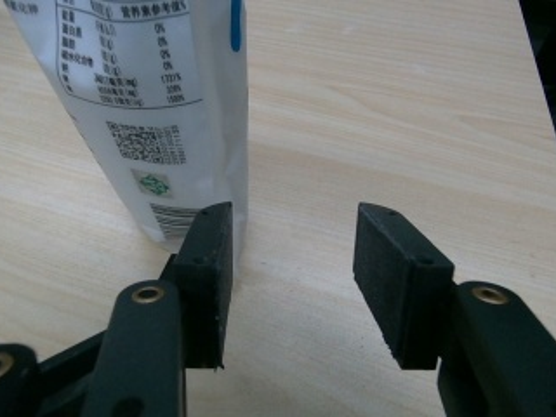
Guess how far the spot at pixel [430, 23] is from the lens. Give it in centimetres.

Its depth is about 32.5cm.

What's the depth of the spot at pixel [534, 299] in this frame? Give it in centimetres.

Roughly 16.8cm from the viewpoint.

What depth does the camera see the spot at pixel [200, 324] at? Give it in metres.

The depth is 0.075m.

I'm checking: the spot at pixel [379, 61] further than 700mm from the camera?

no

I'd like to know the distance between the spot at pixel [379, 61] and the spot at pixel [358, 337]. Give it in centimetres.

~21.2cm

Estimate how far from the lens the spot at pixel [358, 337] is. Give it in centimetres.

15.1cm from the camera.

